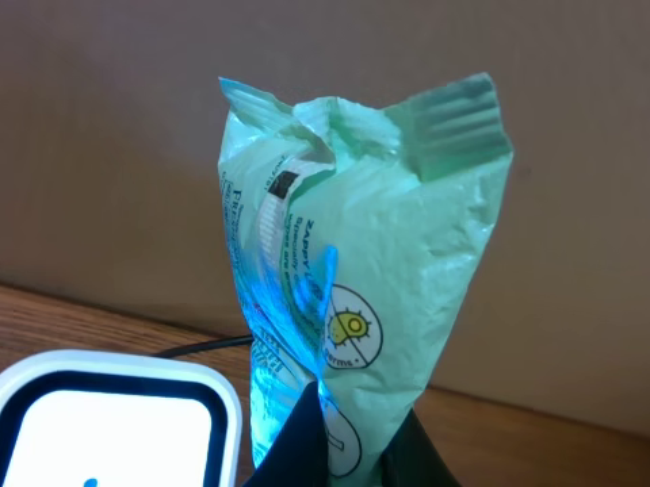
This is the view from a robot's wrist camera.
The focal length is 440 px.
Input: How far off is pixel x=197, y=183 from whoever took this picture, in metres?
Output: Looks like 0.188 metres.
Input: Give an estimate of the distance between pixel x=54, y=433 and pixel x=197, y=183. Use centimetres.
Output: Best guess: 10.2 centimetres.
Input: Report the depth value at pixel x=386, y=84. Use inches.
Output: It's roughly 5.9 inches from the lens.
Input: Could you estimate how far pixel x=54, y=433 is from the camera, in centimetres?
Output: 15.0 centimetres or so.
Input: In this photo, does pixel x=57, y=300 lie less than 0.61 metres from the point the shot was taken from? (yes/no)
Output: Yes
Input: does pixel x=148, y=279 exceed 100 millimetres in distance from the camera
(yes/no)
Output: Yes
